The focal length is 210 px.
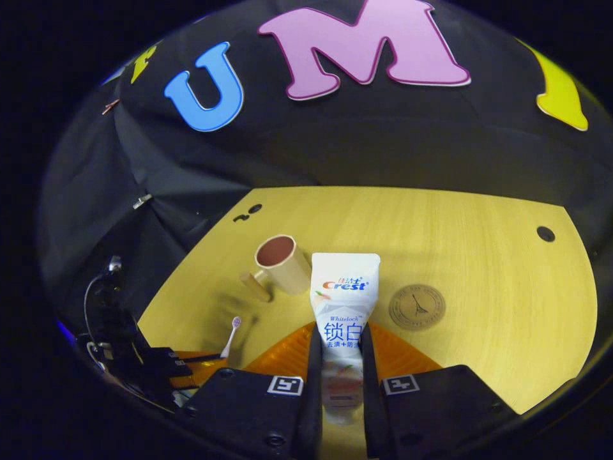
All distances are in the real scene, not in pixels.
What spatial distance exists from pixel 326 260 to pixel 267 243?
0.230 metres

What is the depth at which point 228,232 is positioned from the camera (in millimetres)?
663

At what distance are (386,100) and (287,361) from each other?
17.73 inches

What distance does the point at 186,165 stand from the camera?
0.714m

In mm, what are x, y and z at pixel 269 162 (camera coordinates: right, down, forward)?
(-124, -240, 613)

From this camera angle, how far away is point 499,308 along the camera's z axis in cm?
19.5

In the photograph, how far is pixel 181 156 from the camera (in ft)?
2.195

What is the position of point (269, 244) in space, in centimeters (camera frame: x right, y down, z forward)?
(-6.8, 2.9, 36.7)

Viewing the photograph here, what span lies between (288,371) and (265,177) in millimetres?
713

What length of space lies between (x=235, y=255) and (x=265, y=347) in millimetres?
317

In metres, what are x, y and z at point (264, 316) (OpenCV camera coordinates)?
(-0.087, 0.185, 0.357)

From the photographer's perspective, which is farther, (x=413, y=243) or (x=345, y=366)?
(x=413, y=243)

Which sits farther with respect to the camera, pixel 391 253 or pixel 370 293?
pixel 391 253

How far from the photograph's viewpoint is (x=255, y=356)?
0.292 meters

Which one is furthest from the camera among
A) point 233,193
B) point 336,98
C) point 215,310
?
point 233,193

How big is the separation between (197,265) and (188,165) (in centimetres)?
45.9

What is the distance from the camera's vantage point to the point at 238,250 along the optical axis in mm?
569

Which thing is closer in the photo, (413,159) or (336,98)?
(336,98)

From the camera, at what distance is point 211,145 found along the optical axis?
0.605 meters

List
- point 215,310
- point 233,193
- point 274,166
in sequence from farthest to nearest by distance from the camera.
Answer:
point 233,193, point 274,166, point 215,310

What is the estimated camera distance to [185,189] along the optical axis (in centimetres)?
79.5

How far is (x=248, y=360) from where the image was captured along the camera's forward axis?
0.944ft

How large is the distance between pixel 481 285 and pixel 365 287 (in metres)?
0.282
